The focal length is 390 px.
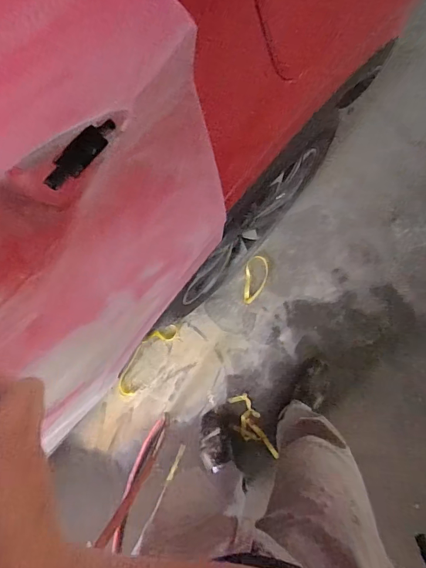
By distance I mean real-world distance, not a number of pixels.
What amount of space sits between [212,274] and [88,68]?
31.68 inches

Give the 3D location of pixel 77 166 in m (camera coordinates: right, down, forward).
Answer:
(-0.094, -0.082, 0.275)

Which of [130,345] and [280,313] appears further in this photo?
[280,313]

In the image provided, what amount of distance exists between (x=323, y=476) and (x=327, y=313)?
71.7cm

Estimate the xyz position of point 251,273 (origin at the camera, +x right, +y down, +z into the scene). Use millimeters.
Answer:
(129, -34, 1326)

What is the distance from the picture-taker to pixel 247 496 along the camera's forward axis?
3.913 feet

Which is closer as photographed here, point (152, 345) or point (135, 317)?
point (135, 317)

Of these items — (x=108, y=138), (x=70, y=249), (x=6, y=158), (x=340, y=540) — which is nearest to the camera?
(x=6, y=158)

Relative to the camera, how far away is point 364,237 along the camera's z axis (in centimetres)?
130.7

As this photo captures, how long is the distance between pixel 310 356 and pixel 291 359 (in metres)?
0.064

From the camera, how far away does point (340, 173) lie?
4.077ft

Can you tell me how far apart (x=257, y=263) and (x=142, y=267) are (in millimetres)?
944

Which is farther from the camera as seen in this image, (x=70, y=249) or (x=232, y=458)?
(x=232, y=458)

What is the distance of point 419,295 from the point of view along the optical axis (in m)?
1.250

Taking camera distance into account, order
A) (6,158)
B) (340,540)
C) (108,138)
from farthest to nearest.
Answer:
(340,540) → (108,138) → (6,158)

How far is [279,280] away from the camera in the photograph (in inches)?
52.92

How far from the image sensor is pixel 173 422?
50.57 inches

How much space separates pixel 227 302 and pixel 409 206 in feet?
2.125

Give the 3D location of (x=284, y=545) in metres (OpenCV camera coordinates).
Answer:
(0.092, 0.335, 0.505)

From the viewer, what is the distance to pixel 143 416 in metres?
1.287

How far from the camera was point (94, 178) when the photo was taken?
0.292 meters

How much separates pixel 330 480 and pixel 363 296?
803mm

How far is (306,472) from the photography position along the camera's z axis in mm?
663
